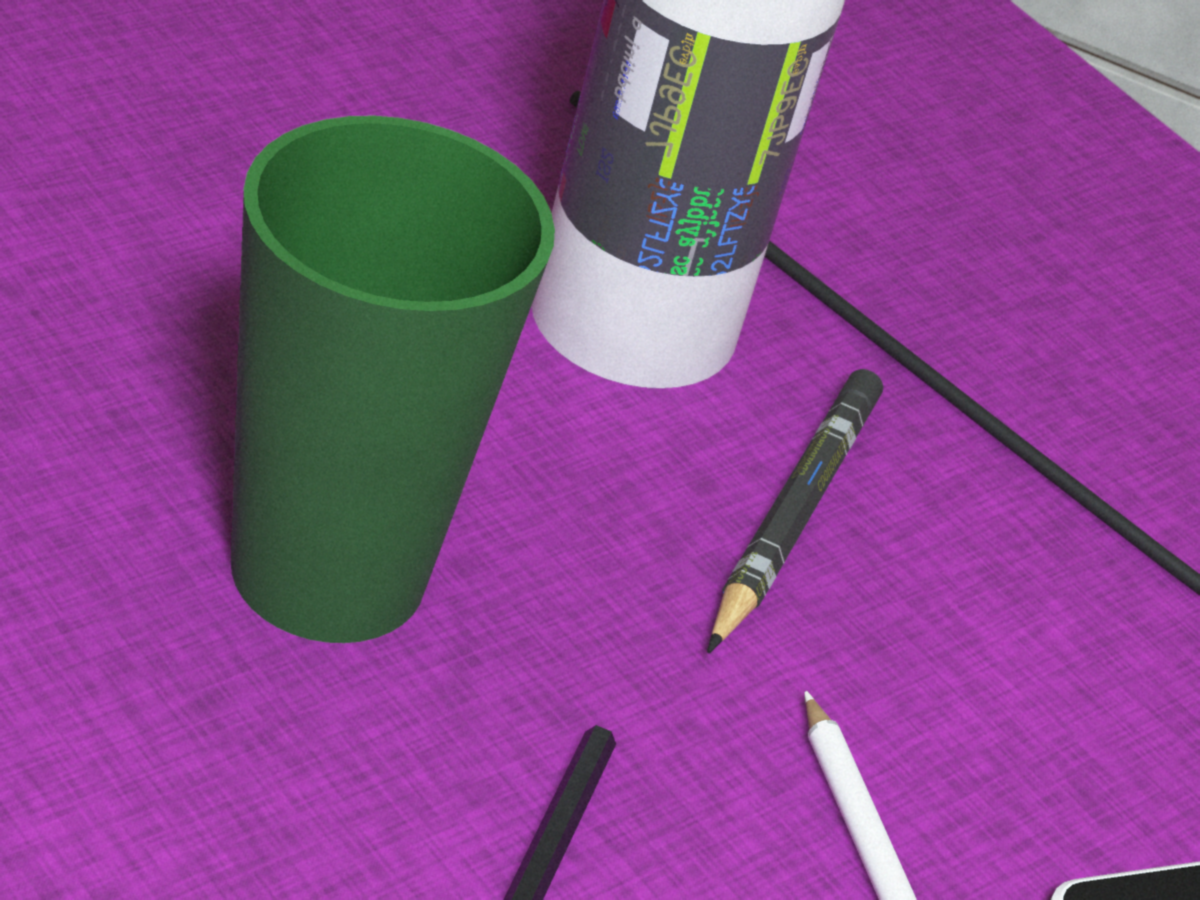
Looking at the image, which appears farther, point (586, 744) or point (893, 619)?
point (893, 619)

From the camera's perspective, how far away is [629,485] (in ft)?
2.349

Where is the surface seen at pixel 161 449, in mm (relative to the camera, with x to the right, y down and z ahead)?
(-112, 0, 689)

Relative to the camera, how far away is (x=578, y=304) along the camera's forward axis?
29.04 inches

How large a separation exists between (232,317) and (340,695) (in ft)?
0.453

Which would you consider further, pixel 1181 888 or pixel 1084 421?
pixel 1084 421

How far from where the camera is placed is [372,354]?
0.579m

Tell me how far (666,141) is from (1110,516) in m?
0.164

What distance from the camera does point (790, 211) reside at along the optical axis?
2.704 ft

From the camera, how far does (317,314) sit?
576 millimetres

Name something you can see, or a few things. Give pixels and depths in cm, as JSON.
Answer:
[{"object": "pencil", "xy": [796, 502], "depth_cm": 71.0}]

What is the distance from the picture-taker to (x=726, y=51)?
67.4 cm

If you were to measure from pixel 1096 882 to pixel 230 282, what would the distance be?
28.6cm

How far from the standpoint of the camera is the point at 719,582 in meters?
0.695

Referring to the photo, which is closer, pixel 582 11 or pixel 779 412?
pixel 779 412

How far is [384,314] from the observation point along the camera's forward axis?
1.872 feet

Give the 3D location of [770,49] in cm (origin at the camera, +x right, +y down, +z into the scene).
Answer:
(4.3, -10.0, 67.6)

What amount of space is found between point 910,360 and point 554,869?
0.749 feet
